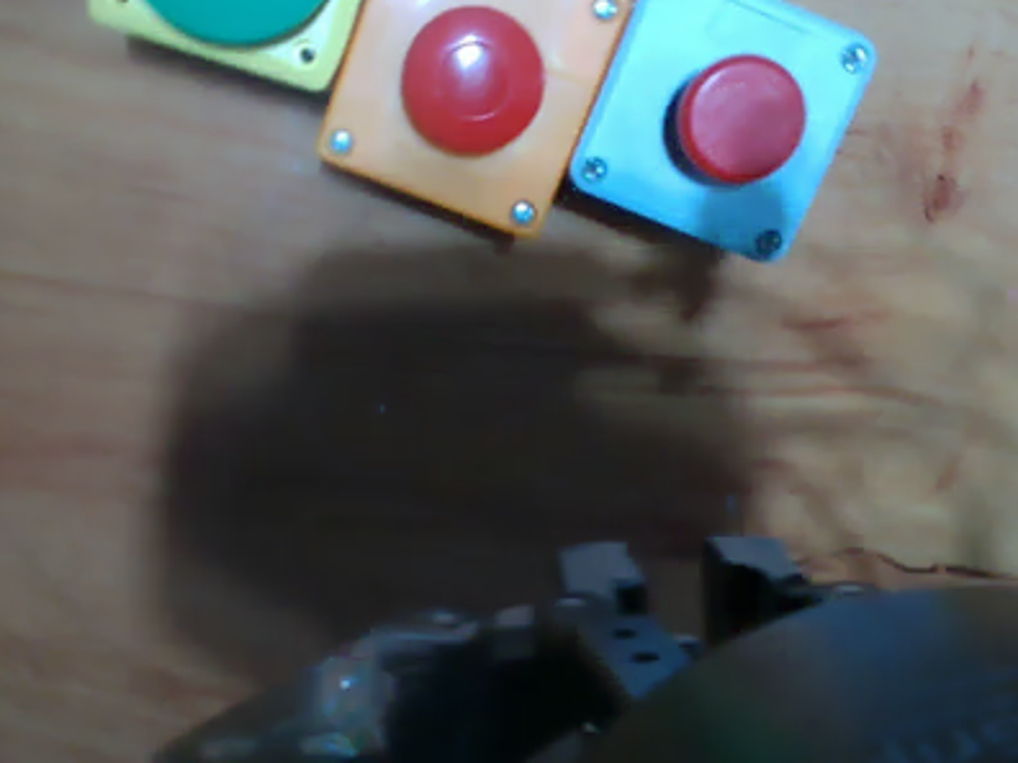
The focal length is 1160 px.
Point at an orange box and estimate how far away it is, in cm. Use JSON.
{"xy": [489, 29], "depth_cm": 31.8}
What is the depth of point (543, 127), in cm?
34.4
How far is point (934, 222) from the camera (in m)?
0.426
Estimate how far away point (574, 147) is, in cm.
34.9
